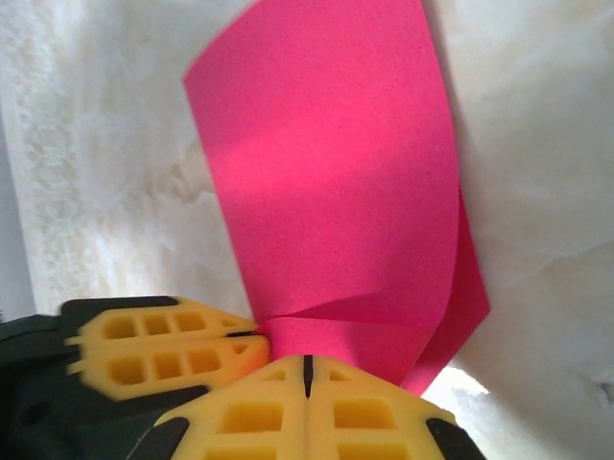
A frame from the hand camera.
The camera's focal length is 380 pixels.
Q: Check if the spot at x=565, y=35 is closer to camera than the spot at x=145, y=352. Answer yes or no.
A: Yes
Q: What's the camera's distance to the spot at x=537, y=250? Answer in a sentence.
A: The range from the camera to the spot at x=537, y=250 is 8 cm.
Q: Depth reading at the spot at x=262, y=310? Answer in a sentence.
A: The distance from the camera to the spot at x=262, y=310 is 15 cm.
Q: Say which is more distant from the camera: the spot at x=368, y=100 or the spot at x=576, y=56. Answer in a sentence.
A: Comparing the spot at x=368, y=100 with the spot at x=576, y=56, the object at greater depth is the spot at x=368, y=100.
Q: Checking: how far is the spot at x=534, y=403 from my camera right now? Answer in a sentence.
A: The camera sees the spot at x=534, y=403 at a depth of 8 cm.
